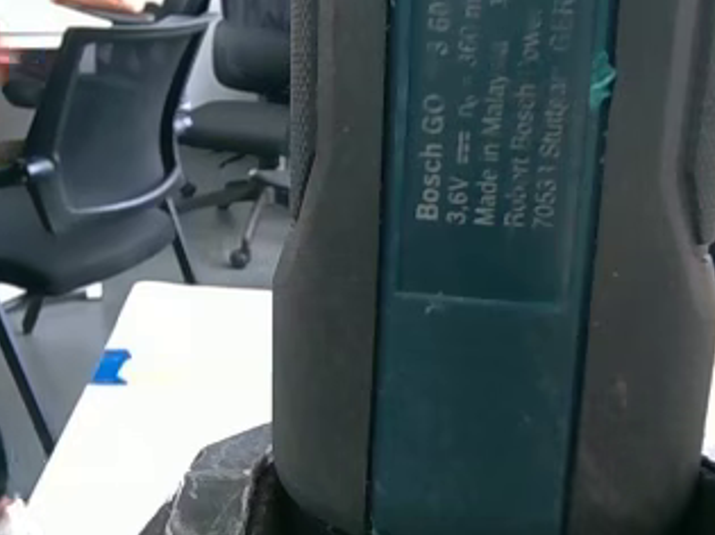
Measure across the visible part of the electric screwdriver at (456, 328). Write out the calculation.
Actual size ~ 3.4 cm
Endpoints: (276, 320), (714, 340)
Apparent size = sqrt((714 - 276)**2 + (340 - 320)**2) = 438 px
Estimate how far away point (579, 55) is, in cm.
6.1
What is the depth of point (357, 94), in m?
0.063
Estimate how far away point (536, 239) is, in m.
0.063
